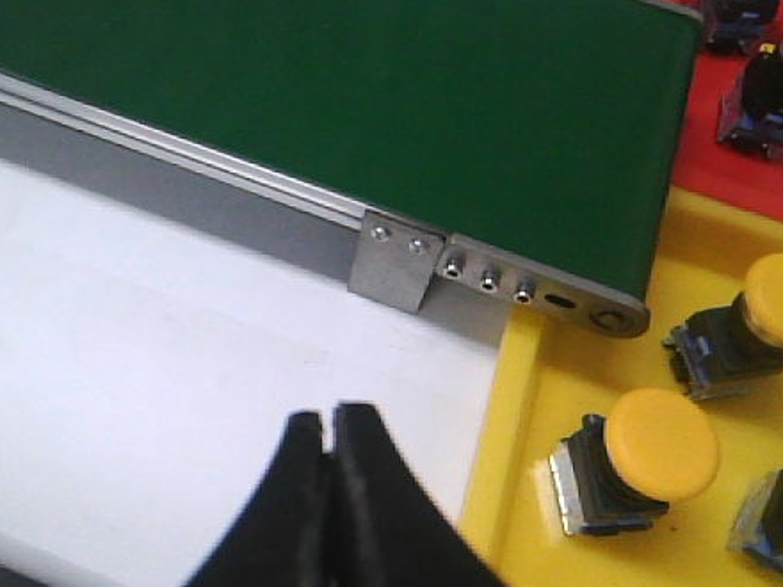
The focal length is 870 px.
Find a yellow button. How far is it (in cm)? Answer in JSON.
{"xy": [662, 445], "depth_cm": 29.3}
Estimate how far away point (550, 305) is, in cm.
33.9
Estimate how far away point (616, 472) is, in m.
0.30
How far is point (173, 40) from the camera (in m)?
0.37
